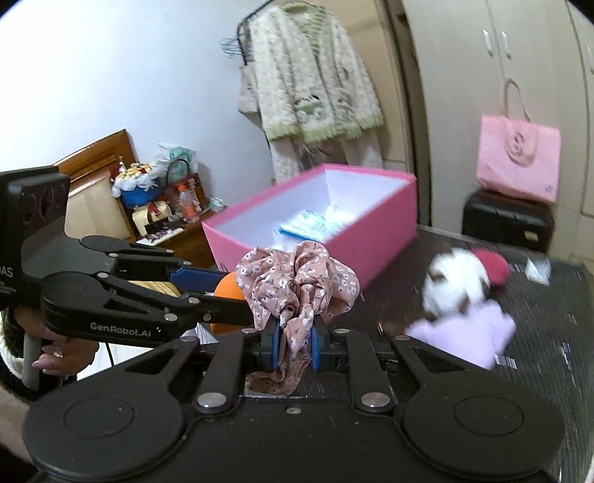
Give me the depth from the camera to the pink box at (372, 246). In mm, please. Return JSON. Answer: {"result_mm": 355}
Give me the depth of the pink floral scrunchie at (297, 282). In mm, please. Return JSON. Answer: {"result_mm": 139}
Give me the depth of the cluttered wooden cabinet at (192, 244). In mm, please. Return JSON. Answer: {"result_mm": 1183}
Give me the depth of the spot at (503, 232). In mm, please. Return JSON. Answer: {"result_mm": 723}
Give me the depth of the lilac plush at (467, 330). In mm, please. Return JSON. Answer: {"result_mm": 229}
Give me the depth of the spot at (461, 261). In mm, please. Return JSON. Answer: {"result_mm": 267}
